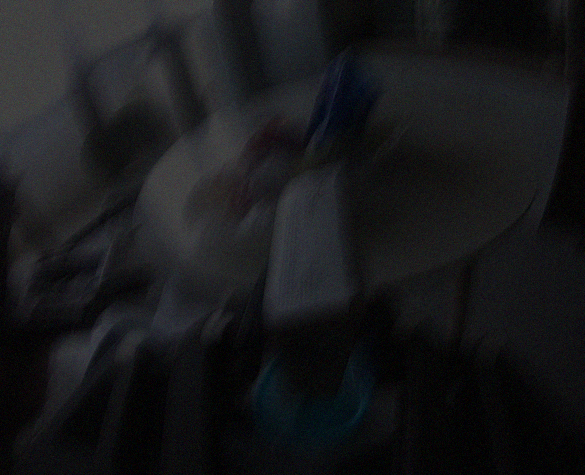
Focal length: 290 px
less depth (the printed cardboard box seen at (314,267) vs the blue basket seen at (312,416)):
The printed cardboard box.
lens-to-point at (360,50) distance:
124 cm.
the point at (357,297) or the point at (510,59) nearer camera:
The point at (357,297).
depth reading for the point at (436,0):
87 cm.
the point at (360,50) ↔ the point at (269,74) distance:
80 cm.
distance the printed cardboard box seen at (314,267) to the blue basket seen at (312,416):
89 cm.
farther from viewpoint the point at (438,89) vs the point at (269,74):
The point at (269,74).
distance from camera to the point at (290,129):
41 cm.
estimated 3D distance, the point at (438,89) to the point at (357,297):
71 cm.
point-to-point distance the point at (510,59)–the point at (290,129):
105 cm.
